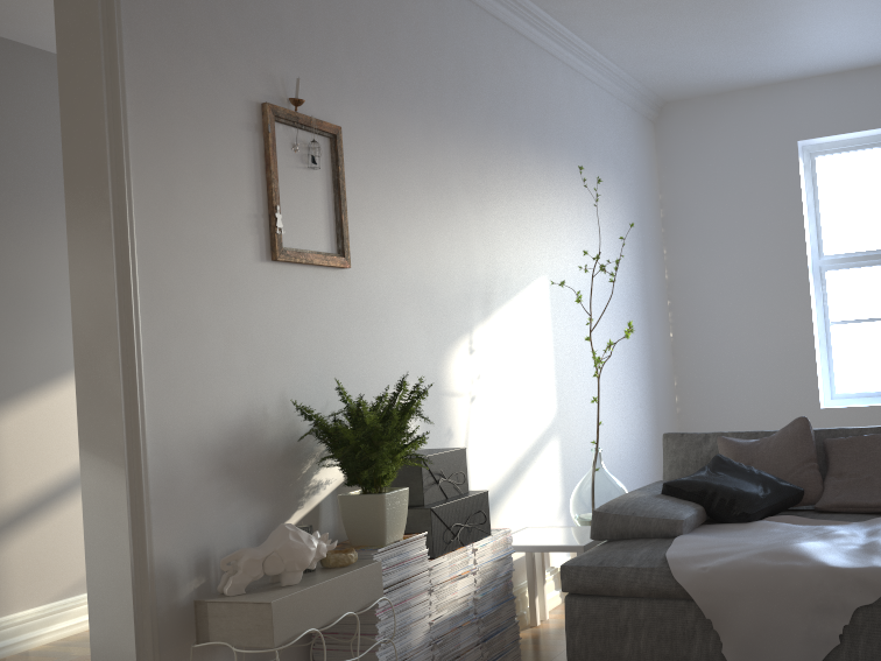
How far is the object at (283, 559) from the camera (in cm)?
262.6
